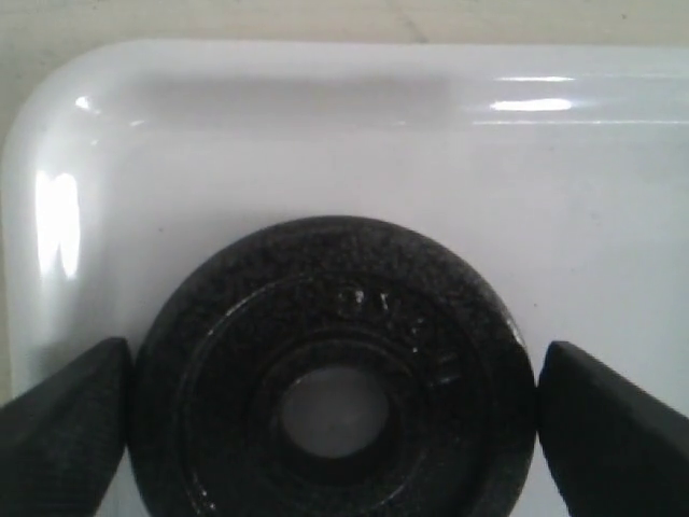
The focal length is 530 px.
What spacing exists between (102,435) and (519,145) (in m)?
0.108

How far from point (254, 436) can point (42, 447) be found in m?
0.037

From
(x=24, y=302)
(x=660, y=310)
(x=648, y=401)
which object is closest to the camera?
(x=648, y=401)

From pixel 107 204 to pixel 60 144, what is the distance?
0.015 metres

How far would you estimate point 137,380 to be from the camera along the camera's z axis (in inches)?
4.35

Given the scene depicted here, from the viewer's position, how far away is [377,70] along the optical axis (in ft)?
0.390

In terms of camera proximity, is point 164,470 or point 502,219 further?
point 502,219

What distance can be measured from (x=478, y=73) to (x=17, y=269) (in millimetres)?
109

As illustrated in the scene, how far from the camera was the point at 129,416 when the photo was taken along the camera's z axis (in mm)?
109

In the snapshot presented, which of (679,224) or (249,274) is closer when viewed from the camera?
(249,274)

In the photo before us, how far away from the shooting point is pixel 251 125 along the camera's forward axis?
0.120m

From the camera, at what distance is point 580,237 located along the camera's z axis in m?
0.130

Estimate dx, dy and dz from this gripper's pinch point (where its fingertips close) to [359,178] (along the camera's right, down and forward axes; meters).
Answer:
(0.004, -0.045, 0.003)

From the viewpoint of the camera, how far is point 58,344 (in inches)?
4.57

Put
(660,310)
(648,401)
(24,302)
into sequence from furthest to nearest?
(660,310) > (24,302) > (648,401)

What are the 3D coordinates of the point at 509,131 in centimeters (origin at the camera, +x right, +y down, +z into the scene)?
(3.9, -2.5, 12.5)

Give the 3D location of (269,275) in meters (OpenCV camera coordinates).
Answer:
(-0.014, 0.008, 0.103)

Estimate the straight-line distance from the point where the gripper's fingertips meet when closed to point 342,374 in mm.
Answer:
6

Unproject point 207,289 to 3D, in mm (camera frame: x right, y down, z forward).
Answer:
(-26, 10, 103)

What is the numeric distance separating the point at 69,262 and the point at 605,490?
114 millimetres

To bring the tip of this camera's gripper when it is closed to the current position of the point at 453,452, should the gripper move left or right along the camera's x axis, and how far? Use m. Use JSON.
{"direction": "right", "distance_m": 0.023}

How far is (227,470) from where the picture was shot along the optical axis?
0.343ft

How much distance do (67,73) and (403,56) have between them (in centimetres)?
7.0

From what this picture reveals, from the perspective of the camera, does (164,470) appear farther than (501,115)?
No

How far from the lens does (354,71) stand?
118 mm

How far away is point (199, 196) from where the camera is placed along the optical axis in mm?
121

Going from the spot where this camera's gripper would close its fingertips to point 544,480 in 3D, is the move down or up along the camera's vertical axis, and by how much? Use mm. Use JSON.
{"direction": "down", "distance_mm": 30}
